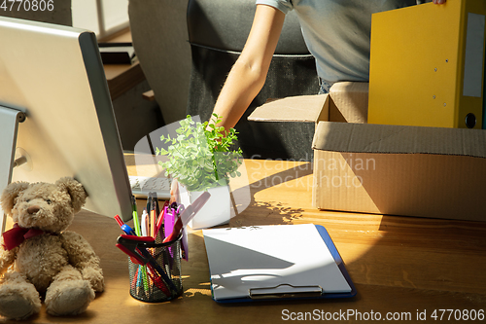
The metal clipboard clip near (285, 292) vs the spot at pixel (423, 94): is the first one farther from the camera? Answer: No.
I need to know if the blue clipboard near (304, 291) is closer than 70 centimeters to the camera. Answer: No.
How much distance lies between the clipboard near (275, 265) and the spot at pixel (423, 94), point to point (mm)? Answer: Approx. 513 millimeters.
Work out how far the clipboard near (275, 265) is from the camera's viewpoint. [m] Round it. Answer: Approx. 1.01 meters.
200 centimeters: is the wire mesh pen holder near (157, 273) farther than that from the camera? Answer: No.
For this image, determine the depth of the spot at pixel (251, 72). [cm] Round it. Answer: Approx. 145 centimeters.
